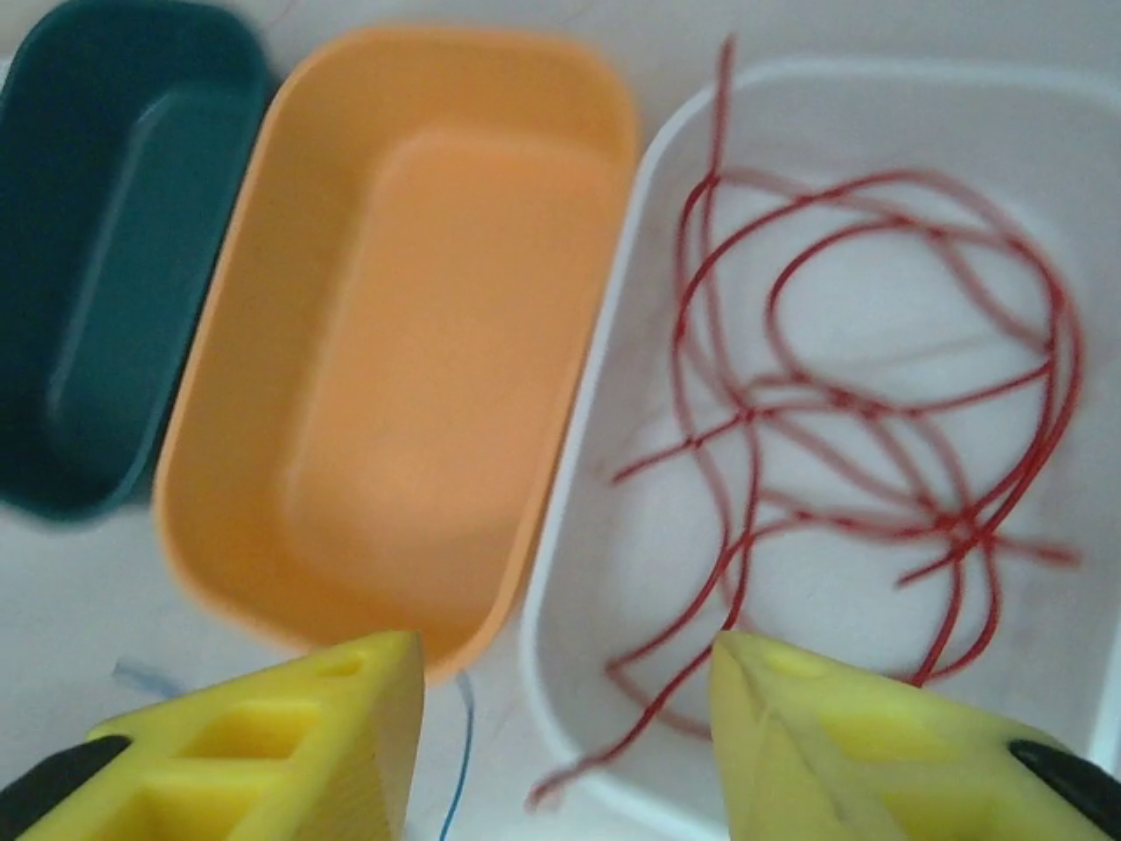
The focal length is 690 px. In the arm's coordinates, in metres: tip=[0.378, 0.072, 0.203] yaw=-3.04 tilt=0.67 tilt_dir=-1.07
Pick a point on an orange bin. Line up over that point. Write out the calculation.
Orange bin: pixel (372, 416)
Spot straight below the gripper: (701, 574)
Offset right in the picture: about -0.150 m
Offset up in the picture: about 0.068 m
Picture right, in the arm's axes = (cos(yaw), sin(yaw)) = (cos(-3.04), sin(-3.04)) = (-0.995, -0.101)
Picture up, in the arm's axes = (-sin(yaw), cos(yaw)) = (0.101, -0.995)
Move = offset right * picture right + offset up * picture up = -0.150 * (-0.995, -0.101) + 0.068 * (0.101, -0.995) = (0.156, -0.053) m
New position = tip + move = (0.378, 0.072) + (0.156, -0.053) = (0.534, 0.019) m
Distance to move = sqrt(0.156^2 + (-0.053)^2) = 0.165 m
Lined up to begin with (within 0.02 m)? 0.165 >= 0.02, so no
